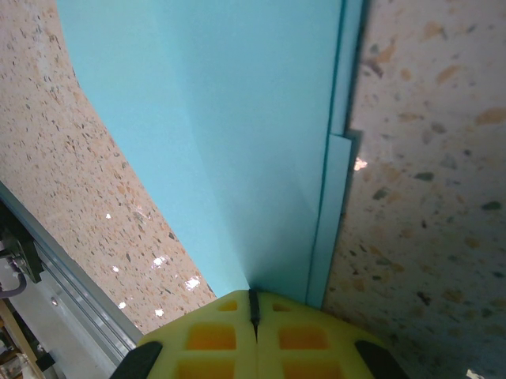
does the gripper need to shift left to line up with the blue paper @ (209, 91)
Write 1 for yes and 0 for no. 1
